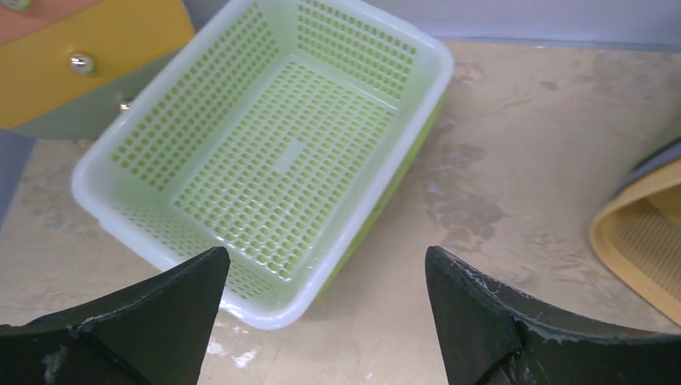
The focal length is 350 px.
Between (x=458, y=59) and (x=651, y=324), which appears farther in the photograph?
(x=458, y=59)

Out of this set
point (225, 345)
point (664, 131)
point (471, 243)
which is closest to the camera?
point (225, 345)

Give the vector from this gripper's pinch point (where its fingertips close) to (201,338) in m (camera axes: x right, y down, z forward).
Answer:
(-0.042, 0.025, -0.030)

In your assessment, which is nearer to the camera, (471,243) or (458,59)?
(471,243)

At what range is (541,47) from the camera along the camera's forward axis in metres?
0.511

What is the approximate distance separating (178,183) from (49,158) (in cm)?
18.5

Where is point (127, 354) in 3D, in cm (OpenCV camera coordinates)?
(-4.9, 3.5, 7.7)

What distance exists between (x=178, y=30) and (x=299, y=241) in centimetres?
27.1

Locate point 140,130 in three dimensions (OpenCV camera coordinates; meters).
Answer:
(-0.218, -0.070, 0.364)

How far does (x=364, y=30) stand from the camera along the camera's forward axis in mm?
412

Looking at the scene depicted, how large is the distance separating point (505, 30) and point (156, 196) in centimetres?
53.8

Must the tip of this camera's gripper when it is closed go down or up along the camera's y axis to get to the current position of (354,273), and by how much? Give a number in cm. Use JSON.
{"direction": "down", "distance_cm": 6.6}

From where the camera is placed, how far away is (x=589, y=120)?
47.0 cm

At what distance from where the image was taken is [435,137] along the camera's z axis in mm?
462

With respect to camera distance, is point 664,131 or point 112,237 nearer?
point 112,237

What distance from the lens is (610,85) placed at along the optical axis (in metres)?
0.489

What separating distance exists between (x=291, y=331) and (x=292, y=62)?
0.358m

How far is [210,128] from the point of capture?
17.36 inches

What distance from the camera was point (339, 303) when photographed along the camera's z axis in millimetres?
394

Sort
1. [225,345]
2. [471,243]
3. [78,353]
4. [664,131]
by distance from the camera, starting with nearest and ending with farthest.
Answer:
[78,353]
[225,345]
[471,243]
[664,131]

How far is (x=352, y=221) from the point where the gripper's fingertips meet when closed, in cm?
16.8

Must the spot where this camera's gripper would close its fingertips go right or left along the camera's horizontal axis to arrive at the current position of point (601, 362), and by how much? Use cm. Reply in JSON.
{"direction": "right", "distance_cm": 4.5}

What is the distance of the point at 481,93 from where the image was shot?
1.591 feet

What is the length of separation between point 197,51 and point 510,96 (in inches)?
16.12

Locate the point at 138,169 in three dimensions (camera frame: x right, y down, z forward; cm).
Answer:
(-22.8, -3.0, 37.9)

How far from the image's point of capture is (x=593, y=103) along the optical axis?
479mm

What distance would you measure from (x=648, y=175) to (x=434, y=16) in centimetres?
34.0
